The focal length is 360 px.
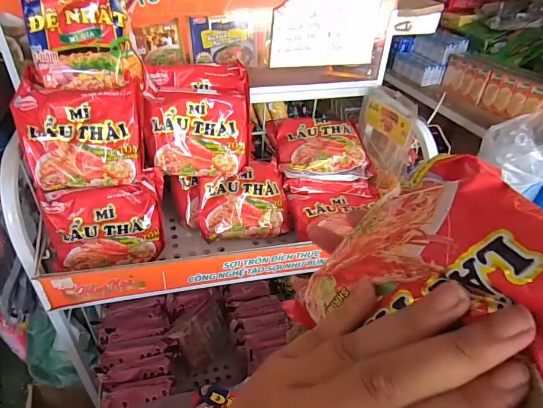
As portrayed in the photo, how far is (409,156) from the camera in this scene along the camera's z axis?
56.3 cm

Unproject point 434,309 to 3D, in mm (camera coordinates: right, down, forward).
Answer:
(61, 40, 142)

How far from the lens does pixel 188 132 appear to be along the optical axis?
46.0cm

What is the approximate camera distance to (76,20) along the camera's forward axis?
0.394m

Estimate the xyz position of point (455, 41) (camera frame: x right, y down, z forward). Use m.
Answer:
(0.727, -0.645, 1.559)

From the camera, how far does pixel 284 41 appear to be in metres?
0.507

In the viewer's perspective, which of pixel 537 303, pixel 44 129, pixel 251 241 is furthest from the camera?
pixel 251 241

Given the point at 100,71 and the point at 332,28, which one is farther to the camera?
the point at 332,28

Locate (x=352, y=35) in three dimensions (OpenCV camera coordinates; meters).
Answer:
(0.110, -0.232, 0.528)

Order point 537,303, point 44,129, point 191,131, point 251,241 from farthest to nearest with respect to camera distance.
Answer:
1. point 251,241
2. point 191,131
3. point 44,129
4. point 537,303

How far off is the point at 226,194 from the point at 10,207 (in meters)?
0.247

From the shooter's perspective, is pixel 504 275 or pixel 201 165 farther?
pixel 201 165

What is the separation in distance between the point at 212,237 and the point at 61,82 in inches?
10.09

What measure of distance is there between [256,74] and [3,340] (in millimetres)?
1616

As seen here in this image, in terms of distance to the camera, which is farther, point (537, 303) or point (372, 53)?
point (372, 53)

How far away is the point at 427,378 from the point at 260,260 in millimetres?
320

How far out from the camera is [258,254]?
438 mm

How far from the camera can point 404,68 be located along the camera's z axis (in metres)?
1.651

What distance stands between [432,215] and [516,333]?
52 millimetres

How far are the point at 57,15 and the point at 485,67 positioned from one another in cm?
141.8

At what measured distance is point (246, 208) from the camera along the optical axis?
49.3 centimetres

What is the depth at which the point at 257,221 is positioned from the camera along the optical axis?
1.630ft

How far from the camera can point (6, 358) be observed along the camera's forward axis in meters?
1.476
